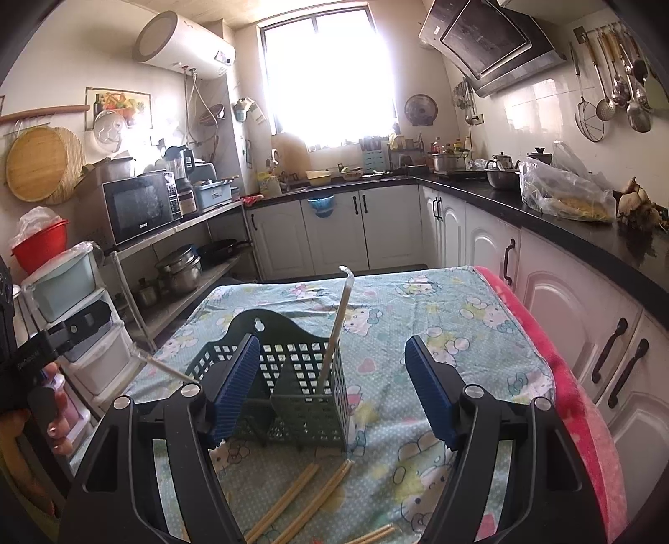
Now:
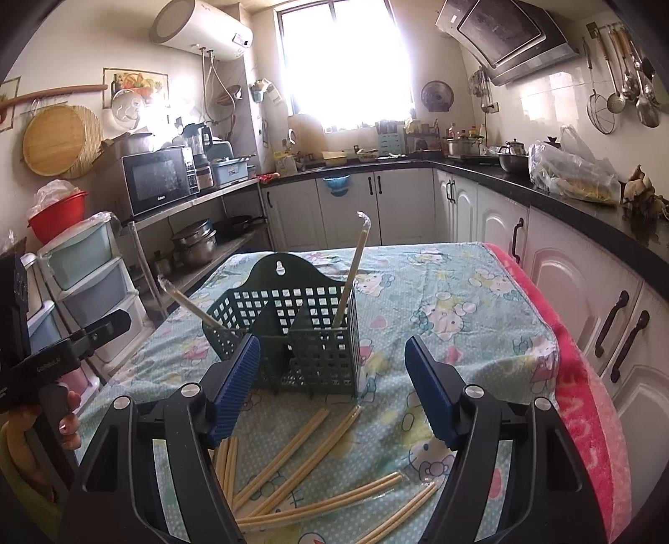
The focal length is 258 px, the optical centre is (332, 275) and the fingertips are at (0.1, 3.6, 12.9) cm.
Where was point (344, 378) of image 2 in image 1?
[331, 435]
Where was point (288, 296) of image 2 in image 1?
[270, 351]
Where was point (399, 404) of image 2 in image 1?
[389, 458]
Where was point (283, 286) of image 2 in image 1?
[264, 342]
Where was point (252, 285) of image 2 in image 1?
[232, 340]
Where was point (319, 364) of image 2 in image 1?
[306, 418]
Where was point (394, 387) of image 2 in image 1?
[384, 439]
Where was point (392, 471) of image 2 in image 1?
[384, 524]
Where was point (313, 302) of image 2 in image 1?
[296, 357]
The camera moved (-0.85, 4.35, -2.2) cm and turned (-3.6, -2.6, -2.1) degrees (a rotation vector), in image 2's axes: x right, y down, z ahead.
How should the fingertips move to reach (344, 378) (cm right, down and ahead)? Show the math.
Match in image 1: (331, 435)
Lens distortion: too large to triangulate
Depth by eye: about 27.7 cm
Right of the camera: about 1.3 cm
Down from the camera: about 11.8 cm
From the fingertips = (right, down, depth) - fingertips = (1.3, 11.8, 27.7) - (0.1, 3.6, 12.9) = (1.2, 8.2, 14.8) cm
Between the fingers? no
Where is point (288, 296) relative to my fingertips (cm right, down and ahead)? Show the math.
Match in image 1: (270, 351)
Lens distortion: too large to triangulate
Depth by eye: about 32.1 cm
Right of the camera = (x - centre x) * depth / focal length = (288 - 332) * 32.1 / 258 = -5.5 cm
Down from the camera = (y - centre y) * depth / focal length = (296 - 275) * 32.1 / 258 = 2.6 cm
From the fingertips = (right, down, depth) - fingertips = (-5.5, 2.6, 32.1) - (0.1, 3.6, 12.9) = (-5.6, -1.0, 19.2) cm
Between the fingers? no
